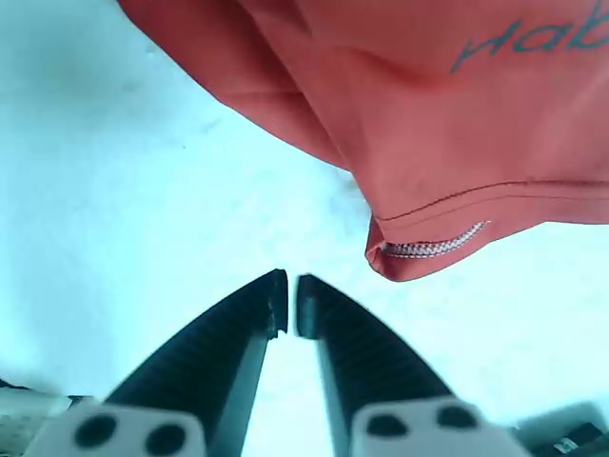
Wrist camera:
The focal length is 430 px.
**How far away does the point at 137,164 sit from the point where this was shot? Round it. Don't use digits.**
nineteen centimetres

**What depth does the camera see the point at 57,265 at? Round it. Don't use digits.**
twenty-one centimetres

**what is distance of the point at 386,202 to the camera
Round it. Don't use digits.**
seventeen centimetres

**20 centimetres: is the point at 226,341 farther than that from the camera? Answer yes or no.**
no

**Find the depth of the point at 324,265. Round it. Don't use digits.**
twenty-one centimetres

**The point at 378,344 is how far from the camera? Round it. Don't use digits.**
ten centimetres

